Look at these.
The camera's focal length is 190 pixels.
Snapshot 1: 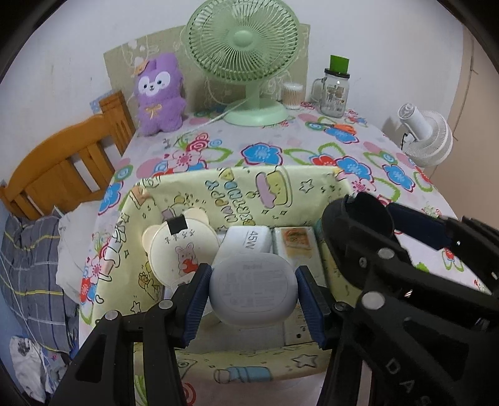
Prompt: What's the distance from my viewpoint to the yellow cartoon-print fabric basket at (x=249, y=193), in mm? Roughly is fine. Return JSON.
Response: {"value_mm": 175}

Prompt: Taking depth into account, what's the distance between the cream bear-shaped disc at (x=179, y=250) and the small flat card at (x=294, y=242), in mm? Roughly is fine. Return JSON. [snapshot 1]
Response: {"value_mm": 114}

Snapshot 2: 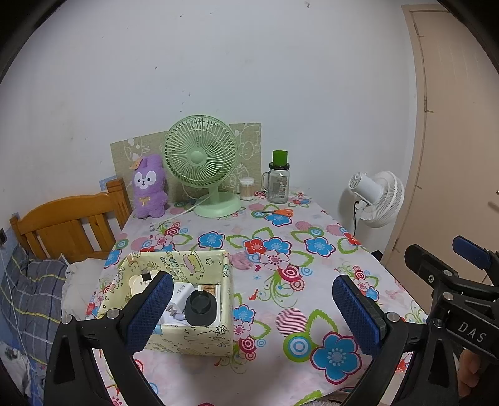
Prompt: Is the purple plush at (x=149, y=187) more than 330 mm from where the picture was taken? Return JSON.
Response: {"value": true}

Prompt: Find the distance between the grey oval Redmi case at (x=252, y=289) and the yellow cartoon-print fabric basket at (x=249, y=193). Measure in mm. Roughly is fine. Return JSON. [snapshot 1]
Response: {"value_mm": 97}

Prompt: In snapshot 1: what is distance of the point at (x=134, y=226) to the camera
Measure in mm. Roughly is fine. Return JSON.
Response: {"value_mm": 146}

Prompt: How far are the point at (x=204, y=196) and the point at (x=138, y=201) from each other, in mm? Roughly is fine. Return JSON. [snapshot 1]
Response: {"value_mm": 63}

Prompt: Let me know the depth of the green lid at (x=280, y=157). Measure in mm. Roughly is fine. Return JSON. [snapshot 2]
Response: {"value_mm": 620}

